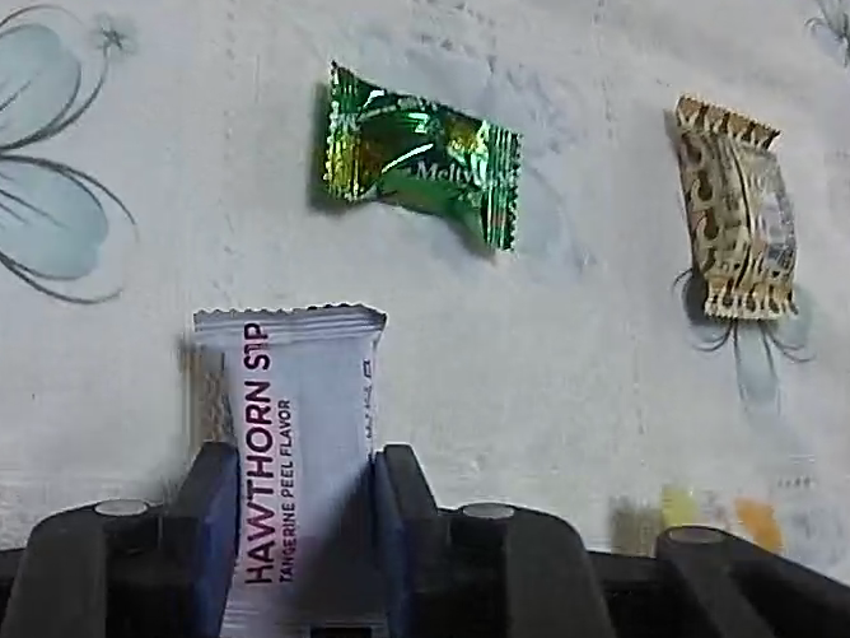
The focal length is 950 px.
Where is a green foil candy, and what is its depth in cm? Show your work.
Position in the image: (401, 148)
Opposite edges: (405, 207), (437, 103)
Apparent size = √((437 - 405)² + (207 - 103)²) = 109 px
Actual size ≈ 2.6 cm
Depth = focal length · actual size / apparent size = 950 · 2.6 / 109 = 22.7 cm
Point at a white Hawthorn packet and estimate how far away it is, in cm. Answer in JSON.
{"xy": [302, 372], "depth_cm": 15.5}
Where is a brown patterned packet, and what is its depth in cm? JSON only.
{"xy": [739, 212], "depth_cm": 27.5}
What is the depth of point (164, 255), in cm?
19.4
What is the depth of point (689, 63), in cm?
31.2
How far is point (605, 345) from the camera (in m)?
0.253
